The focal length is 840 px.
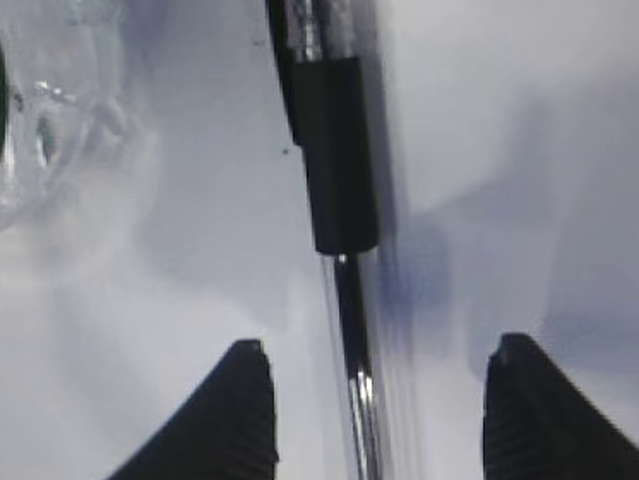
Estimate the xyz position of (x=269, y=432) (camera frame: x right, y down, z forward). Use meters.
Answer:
(-0.006, 0.025, 0.114)

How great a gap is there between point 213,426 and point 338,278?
1.88 inches

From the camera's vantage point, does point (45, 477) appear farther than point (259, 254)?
Yes

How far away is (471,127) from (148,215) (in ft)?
0.197

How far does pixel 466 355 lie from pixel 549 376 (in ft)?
0.118

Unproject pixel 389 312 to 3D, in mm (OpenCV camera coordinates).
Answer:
(12, 12, 140)

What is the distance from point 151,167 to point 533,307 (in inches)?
2.71

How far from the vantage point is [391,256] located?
5.37 inches

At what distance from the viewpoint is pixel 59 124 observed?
0.132 metres

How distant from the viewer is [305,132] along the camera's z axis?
12.6 cm

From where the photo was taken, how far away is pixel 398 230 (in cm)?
13.5

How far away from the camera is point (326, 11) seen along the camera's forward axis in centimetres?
12.1

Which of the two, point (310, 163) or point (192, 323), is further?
point (192, 323)

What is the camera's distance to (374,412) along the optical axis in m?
0.146

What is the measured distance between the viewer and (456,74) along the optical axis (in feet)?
0.407

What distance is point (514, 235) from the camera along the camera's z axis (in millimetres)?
128

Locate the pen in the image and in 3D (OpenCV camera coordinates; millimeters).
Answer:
[334,150], at (2, -13, 125)

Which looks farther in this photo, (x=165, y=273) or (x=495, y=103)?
(x=165, y=273)
